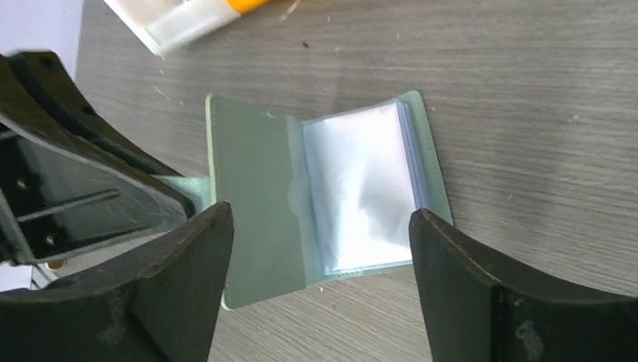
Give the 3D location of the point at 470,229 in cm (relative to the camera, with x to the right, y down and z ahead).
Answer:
(8.5, 2.7, 21.8)

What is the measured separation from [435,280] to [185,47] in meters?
0.37

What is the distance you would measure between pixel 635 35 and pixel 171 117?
1.257 feet

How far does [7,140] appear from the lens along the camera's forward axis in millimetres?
182

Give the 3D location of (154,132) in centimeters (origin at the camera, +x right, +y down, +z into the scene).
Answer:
(-18.1, -5.4, 43.3)

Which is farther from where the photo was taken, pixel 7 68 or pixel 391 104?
pixel 391 104

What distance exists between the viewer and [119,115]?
48.4 centimetres

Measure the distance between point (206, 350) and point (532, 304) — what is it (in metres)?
0.10

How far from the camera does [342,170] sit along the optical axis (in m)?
0.25

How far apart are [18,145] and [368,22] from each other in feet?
0.69

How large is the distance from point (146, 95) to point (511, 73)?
1.255 feet

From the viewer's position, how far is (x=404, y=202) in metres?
0.23

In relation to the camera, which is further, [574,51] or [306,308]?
[306,308]

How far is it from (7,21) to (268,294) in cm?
62.8

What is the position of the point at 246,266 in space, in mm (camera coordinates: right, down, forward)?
(-35, 41, 192)

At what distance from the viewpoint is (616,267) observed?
17.6 cm

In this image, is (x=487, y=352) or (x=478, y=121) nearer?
(x=487, y=352)

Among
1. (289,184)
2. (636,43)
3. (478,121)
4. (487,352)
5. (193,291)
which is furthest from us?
(289,184)

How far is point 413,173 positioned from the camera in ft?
0.73

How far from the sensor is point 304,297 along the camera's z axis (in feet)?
0.97

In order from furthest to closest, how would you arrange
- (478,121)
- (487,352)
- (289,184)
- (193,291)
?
1. (289,184)
2. (478,121)
3. (193,291)
4. (487,352)

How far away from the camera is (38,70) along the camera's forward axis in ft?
0.65

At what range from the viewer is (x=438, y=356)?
113mm
